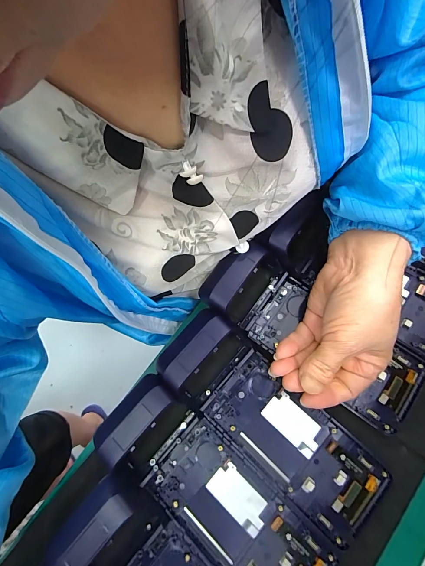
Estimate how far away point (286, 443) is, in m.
0.25
